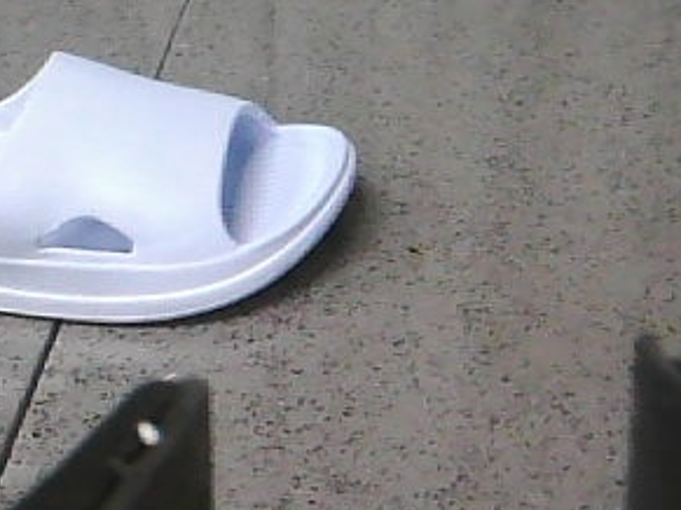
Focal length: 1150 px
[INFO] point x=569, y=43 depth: 57.9 centimetres
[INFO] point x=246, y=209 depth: 43.0 centimetres
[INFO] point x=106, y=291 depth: 40.7 centimetres
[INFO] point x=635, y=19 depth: 60.1 centimetres
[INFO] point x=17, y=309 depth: 41.3 centimetres
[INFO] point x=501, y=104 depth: 53.3 centimetres
